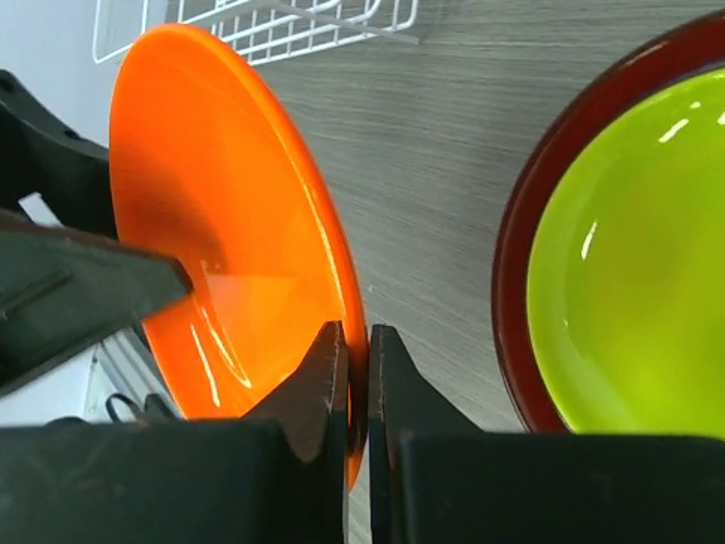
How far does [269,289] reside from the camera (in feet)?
0.62

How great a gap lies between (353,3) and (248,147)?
0.28m

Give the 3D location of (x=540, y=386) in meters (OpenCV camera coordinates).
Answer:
(0.077, 0.050, 0.253)

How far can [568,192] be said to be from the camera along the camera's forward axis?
23.1cm

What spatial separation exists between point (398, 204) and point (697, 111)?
187mm

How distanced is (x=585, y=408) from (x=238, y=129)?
6.74 inches

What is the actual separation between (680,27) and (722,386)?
0.13 m

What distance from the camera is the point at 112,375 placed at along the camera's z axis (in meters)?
0.74

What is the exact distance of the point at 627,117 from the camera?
215mm

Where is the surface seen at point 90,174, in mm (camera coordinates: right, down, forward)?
(-110, -40, 238)

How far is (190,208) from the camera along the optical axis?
208mm

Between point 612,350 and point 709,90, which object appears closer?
point 709,90

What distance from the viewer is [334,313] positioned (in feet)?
0.53

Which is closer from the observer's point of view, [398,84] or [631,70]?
[631,70]

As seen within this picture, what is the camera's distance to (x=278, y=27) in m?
0.48

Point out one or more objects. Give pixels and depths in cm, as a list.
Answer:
- green plate (686,301): 21.7 cm

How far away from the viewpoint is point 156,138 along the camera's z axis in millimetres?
196

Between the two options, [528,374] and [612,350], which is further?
[528,374]
